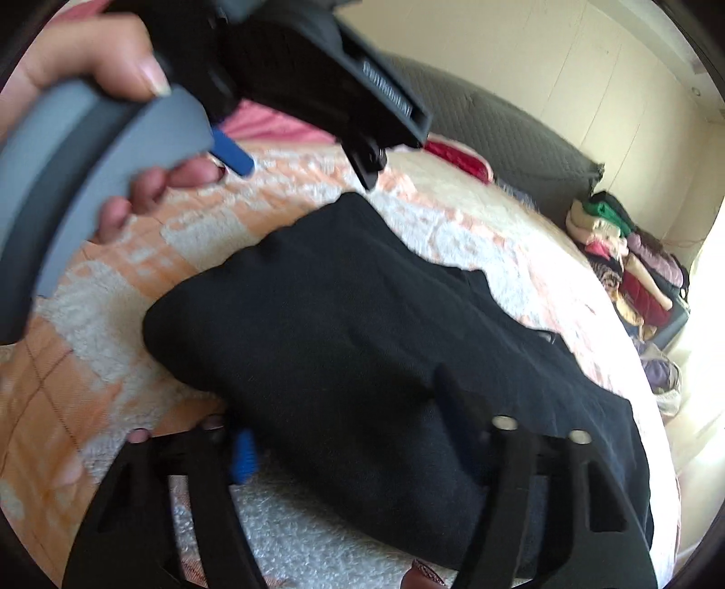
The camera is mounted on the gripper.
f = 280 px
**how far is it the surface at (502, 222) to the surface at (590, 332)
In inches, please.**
16.0 in

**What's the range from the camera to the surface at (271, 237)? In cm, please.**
15.9 cm

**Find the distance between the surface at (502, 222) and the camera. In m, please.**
0.670 m

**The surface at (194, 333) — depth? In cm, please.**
9.4 cm

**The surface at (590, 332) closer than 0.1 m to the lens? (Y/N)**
N

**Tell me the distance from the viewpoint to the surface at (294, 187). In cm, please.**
32.1 cm

